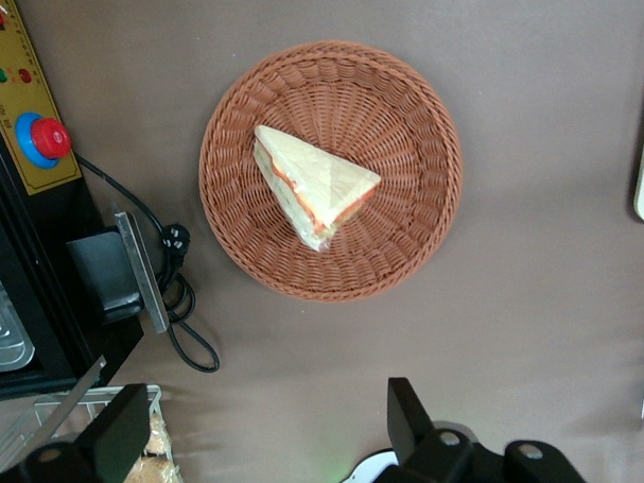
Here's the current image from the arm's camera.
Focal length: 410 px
In camera coordinates, the spot at pixel (551, 134) has a depth of 49.3 centimetres.
Comparing how far the spot at pixel (369, 233) and the spot at pixel (235, 398) are from the camera, the farther is the spot at pixel (235, 398).
Checking the spot at pixel (221, 65) against the spot at pixel (575, 343), the farther from the camera turns out to be the spot at pixel (575, 343).
Looking through the camera, the spot at pixel (586, 454) is about 66.7 centimetres away.
Measured point to point, the spot at pixel (502, 394) and the spot at pixel (586, 454) are 19.8 centimetres apart.
